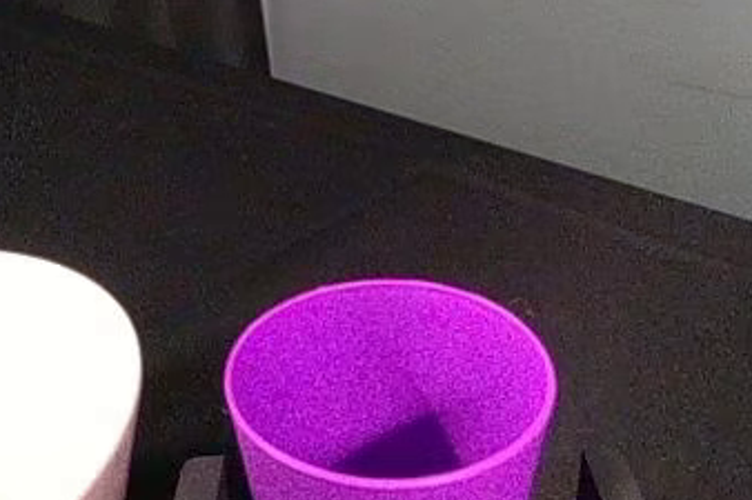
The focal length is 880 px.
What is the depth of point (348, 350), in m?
0.204
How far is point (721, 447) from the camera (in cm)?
26.9
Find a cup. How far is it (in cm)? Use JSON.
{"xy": [386, 401], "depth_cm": 21.0}
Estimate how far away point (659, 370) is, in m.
0.303
